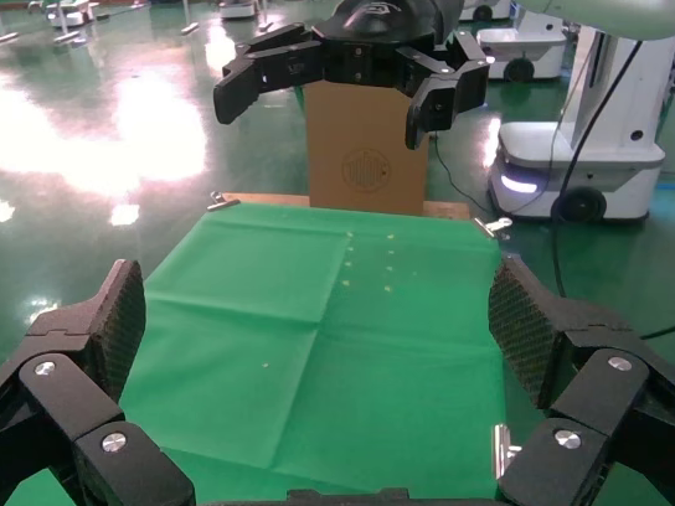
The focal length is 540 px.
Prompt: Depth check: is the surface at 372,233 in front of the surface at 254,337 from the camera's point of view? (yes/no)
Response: no

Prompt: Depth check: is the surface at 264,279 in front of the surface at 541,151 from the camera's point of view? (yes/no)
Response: yes

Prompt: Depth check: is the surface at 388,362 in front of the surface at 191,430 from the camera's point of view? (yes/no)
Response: no

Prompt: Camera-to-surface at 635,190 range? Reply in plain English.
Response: Approximately 2195 millimeters.

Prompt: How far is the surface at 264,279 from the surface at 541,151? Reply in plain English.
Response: 1668 millimeters

